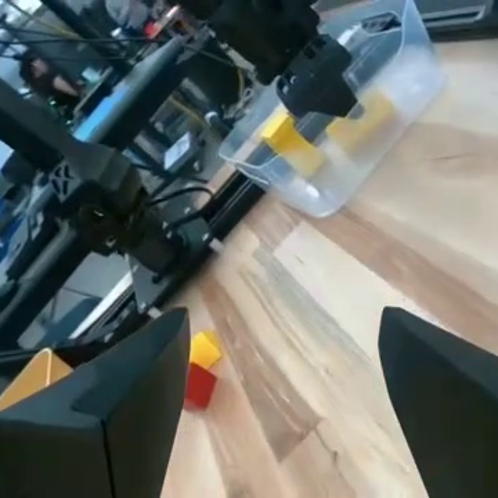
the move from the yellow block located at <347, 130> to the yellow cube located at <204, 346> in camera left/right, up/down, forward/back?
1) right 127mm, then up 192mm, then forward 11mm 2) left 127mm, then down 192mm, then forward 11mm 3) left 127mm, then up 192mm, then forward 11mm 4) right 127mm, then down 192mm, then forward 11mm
2) left 127mm, then down 192mm, then forward 11mm
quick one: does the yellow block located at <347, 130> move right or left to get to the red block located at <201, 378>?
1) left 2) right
1) left
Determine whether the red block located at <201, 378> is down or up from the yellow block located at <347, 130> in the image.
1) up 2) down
2) down
